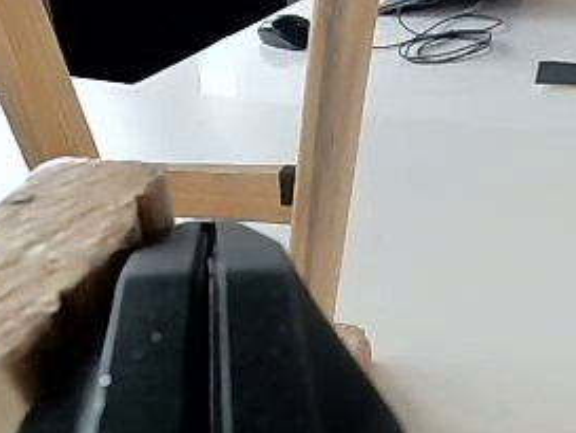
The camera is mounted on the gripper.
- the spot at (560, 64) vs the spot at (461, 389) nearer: spot at (461, 389)
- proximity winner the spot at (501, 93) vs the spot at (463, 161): spot at (463, 161)
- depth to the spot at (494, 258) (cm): 42.0
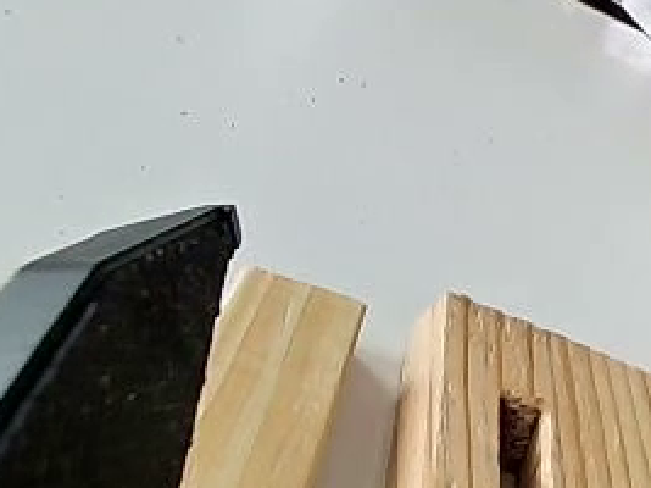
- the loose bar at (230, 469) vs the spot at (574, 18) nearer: loose bar at (230, 469)
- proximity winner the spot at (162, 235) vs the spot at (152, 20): spot at (162, 235)
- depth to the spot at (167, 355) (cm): 8.5
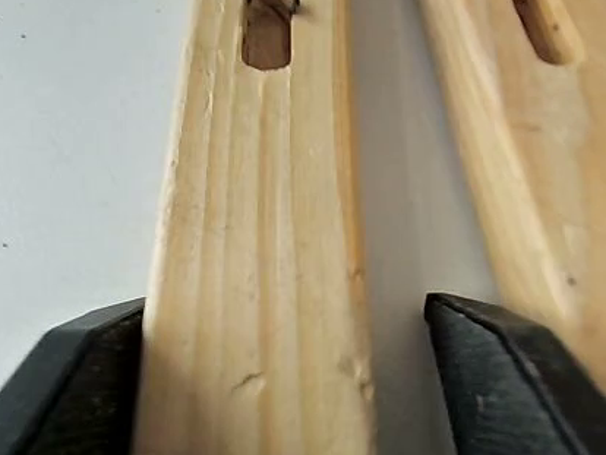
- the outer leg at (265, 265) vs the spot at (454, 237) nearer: outer leg at (265, 265)
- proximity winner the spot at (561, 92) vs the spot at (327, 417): spot at (327, 417)
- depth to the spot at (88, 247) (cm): 10.4
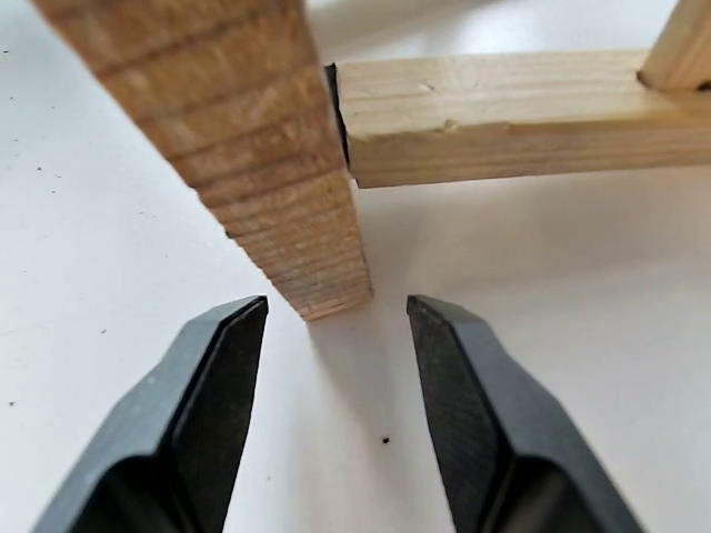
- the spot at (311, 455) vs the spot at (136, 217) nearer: spot at (311, 455)
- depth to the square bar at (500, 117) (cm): 9.4
